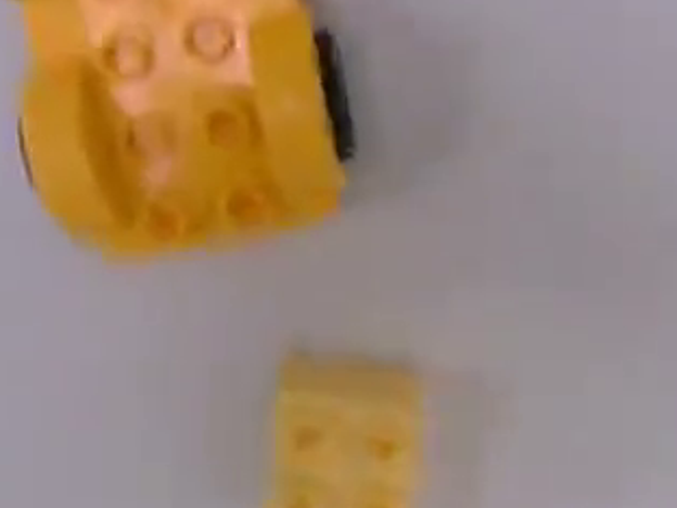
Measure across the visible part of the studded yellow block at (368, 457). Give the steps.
Physical span ~ 3.2 cm
Edges: (274, 447), (421, 463)
Span in the image = sqrt((421 - 274)**2 + (463 - 447)**2) = 148 px
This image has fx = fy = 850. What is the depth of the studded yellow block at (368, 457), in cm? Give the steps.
Depth = focal length * physical span / span in the image = 850 * 3.2 / 148 = 18.4 cm
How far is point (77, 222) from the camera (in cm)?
16.1
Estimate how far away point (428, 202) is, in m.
0.185
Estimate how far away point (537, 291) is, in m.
0.191
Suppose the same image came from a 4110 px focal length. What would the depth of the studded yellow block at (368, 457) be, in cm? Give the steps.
Depth = focal length * physical span / span in the image = 4110 * 3.2 / 148 = 88.9 cm
